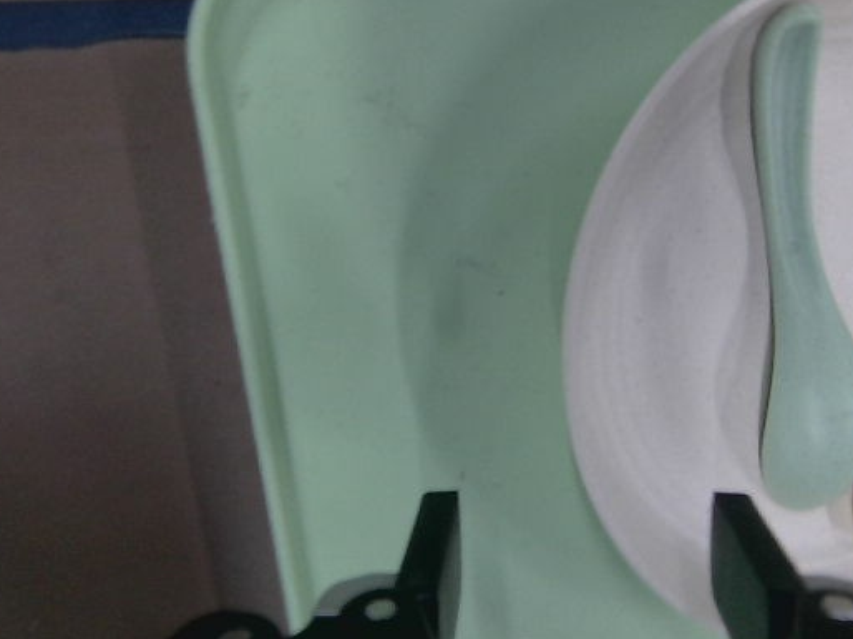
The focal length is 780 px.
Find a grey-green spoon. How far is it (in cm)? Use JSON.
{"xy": [822, 405], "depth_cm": 23.4}
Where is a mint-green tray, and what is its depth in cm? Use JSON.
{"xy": [419, 78], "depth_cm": 20.1}
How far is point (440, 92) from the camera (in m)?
0.203
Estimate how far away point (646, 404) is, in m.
0.233
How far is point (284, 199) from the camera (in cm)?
19.6
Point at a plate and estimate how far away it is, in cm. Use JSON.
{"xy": [666, 302], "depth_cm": 23.0}
